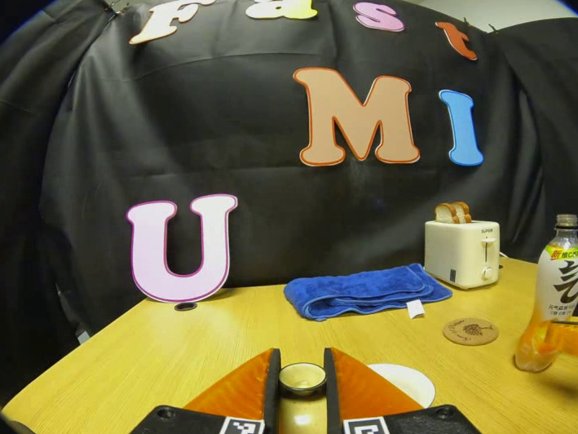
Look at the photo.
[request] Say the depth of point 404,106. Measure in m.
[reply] 0.672 metres
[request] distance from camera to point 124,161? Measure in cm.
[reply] 63.4 centimetres
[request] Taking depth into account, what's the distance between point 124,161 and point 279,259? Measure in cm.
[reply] 55.7 centimetres
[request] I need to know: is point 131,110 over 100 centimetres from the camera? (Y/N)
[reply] N
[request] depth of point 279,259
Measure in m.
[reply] 0.699 metres
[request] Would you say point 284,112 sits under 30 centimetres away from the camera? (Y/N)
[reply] N
